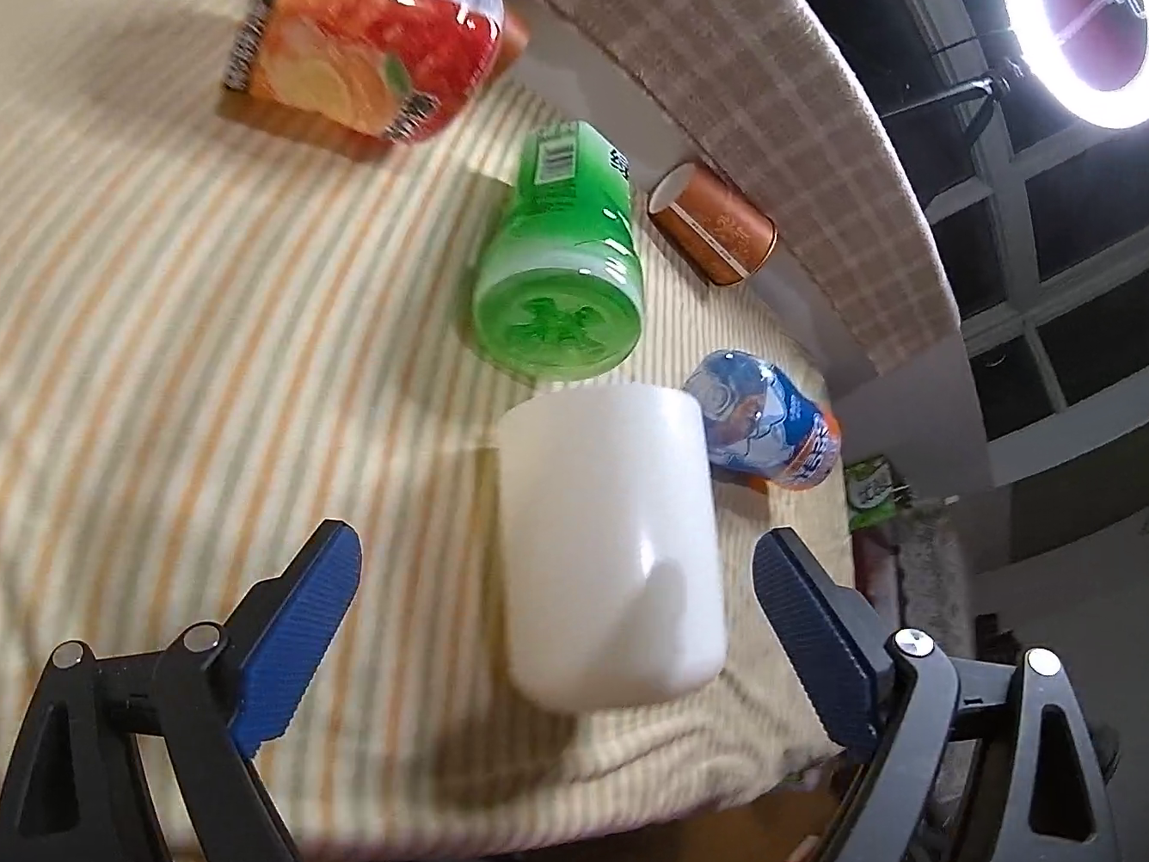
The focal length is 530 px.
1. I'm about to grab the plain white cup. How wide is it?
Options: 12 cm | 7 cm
7 cm
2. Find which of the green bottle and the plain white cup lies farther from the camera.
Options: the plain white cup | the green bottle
the green bottle
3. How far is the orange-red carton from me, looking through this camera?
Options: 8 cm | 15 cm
15 cm
